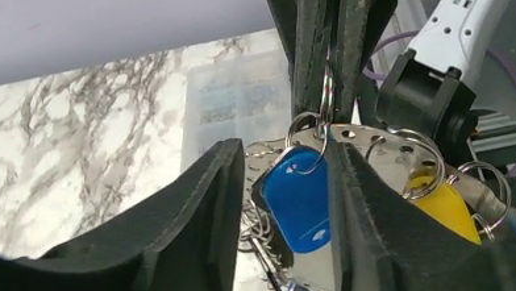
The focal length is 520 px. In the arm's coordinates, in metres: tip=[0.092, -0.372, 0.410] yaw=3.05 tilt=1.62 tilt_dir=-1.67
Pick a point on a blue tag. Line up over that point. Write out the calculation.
Blue tag: at (296, 195)
Going straight down, the gripper lands at: (290, 167)
Gap right in the image ≈ 0.001 m
Gap up in the image ≈ -0.006 m
Image right, in the arm's axes = (cos(yaw), sin(yaw)) = (cos(3.05), sin(3.05)) = (-0.996, 0.091)
Image up, in the arm's axes = (-sin(yaw), cos(yaw)) = (-0.091, -0.996)
Move = gap right × image right + gap up × image up = 0.001 × (-0.996, 0.091) + (-0.006) × (-0.091, -0.996) = (0.000, 0.006) m
Target = tip + move = (0.092, -0.372) + (0.000, 0.006) = (0.092, -0.366) m
Length of the move = √(0.000² + 0.006²) = 0.006 m
Lined up already (within 0.02 m)? 0.006 < 0.02, so yes
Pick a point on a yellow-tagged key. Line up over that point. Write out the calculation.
Yellow-tagged key: at (442, 204)
Going straight down, the gripper lands at: (290, 167)
Gap right in the image ≈ 0.043 m
Gap up in the image ≈ -0.007 m
Image right, in the arm's axes = (cos(yaw), sin(yaw)) = (cos(3.05), sin(3.05)) = (-0.996, 0.091)
Image up, in the arm's axes = (-sin(yaw), cos(yaw)) = (-0.091, -0.996)
Move = gap right × image right + gap up × image up = 0.043 × (-0.996, 0.091) + (-0.007) × (-0.091, -0.996) = (-0.042, 0.011) m
Target = tip + move = (0.092, -0.372) + (-0.042, 0.011) = (0.050, -0.361) m
Length of the move = √((-0.042)² + 0.011²) = 0.043 m
Lined up already (within 0.02 m)? 0.043 ≥ 0.02, so no
